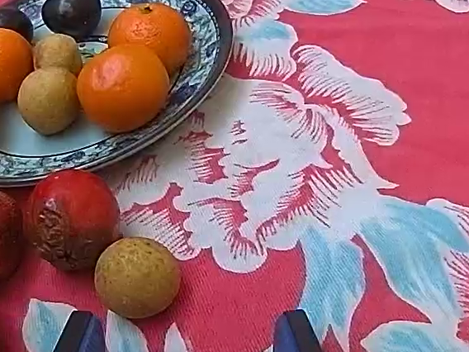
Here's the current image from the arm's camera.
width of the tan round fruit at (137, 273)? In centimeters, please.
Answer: Maybe 2.4 cm.
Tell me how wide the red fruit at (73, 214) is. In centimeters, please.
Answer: 2.9 cm wide.
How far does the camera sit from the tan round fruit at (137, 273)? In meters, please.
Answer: Roughly 0.136 m from the viewpoint.
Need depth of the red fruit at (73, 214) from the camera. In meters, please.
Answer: 0.144 m from the camera.
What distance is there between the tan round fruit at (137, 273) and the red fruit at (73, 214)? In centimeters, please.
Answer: 2.6 cm or so.
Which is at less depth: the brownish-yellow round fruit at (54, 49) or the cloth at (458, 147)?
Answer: The cloth sits closer.
